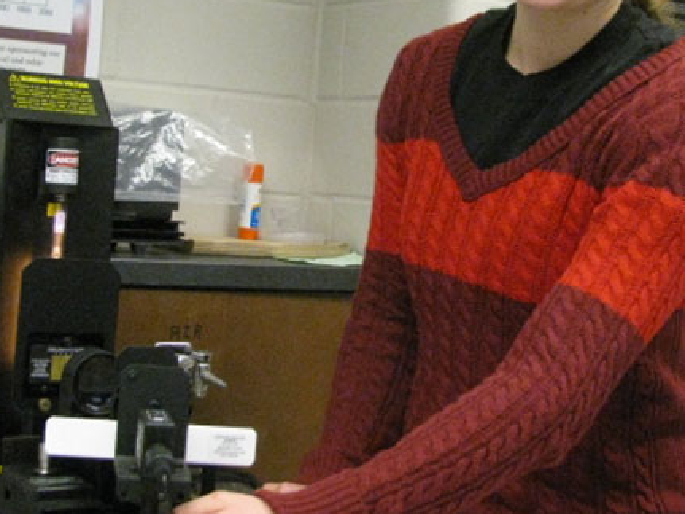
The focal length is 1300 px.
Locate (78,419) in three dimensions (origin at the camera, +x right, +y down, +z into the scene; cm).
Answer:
(-21, 13, 107)

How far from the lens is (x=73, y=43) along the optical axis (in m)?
2.09

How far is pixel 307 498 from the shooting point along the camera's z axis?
1.02m

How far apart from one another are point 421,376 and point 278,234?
916 mm

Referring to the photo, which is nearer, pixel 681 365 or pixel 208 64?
pixel 681 365

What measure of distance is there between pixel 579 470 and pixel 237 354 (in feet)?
2.39

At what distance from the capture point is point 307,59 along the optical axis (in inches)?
91.5

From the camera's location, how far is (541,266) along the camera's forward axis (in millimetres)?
1236

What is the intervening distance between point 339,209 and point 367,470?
4.06 ft

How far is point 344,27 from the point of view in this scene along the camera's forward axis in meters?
2.27

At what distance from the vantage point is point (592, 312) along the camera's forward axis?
1.07 metres

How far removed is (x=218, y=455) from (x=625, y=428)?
43cm

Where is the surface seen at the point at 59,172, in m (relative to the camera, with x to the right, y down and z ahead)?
(-0.29, -0.09, 1.35)

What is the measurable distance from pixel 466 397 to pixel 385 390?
33 cm

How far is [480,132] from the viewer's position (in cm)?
132

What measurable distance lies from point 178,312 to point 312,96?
0.66m

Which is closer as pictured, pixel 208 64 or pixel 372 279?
pixel 372 279

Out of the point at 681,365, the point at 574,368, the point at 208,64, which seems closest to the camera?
the point at 574,368

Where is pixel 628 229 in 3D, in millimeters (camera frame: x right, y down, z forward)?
(242, -23, 1100)

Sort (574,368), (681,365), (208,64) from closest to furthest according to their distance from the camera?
(574,368), (681,365), (208,64)

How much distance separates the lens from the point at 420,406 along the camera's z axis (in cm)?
136

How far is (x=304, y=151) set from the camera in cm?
233

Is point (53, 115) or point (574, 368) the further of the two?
point (53, 115)
